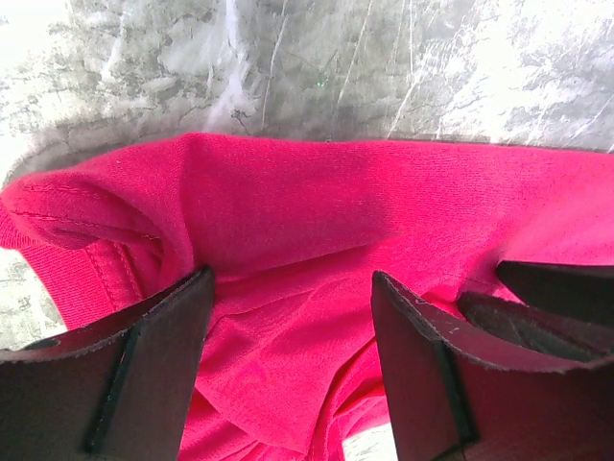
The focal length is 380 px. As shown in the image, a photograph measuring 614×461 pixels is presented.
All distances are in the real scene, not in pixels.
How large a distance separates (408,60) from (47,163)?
0.128m

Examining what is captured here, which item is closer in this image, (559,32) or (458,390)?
(458,390)

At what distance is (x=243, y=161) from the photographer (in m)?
0.127

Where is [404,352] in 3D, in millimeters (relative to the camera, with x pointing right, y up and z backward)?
(26, -32, -100)

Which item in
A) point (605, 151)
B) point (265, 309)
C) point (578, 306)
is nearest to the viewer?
point (265, 309)

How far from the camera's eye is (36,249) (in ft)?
0.385

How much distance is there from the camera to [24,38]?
0.095 meters

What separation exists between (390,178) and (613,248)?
9.01 inches

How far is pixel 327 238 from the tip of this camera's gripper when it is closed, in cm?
2.1

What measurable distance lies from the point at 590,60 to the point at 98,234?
22.8 cm

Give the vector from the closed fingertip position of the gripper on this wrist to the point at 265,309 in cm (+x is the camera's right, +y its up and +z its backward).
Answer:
(-1.1, -1.4, -0.5)

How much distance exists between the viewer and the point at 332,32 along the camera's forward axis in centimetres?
12.5

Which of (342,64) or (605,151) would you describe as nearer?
(342,64)

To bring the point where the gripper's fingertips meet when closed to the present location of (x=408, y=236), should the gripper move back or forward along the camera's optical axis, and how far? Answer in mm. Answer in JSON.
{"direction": "forward", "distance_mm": 20}

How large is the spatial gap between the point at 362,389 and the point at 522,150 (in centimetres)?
15.2

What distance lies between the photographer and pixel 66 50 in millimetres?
99

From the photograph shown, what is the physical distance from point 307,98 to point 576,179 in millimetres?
175

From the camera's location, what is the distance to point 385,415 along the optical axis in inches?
9.65

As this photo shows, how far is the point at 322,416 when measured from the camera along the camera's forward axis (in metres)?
0.191

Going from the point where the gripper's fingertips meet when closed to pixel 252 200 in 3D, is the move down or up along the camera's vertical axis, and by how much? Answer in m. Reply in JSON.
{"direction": "up", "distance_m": 0.029}

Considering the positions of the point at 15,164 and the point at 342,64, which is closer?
the point at 15,164

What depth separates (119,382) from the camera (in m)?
0.078

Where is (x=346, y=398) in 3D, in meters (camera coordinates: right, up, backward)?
(0.023, -0.091, -0.205)

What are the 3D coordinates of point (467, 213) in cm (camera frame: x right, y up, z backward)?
(7.7, 0.9, -17.9)

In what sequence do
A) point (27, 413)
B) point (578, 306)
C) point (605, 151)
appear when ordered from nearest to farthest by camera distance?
point (27, 413) < point (578, 306) < point (605, 151)

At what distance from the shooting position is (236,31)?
0.113 m

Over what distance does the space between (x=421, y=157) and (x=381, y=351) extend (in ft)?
0.267
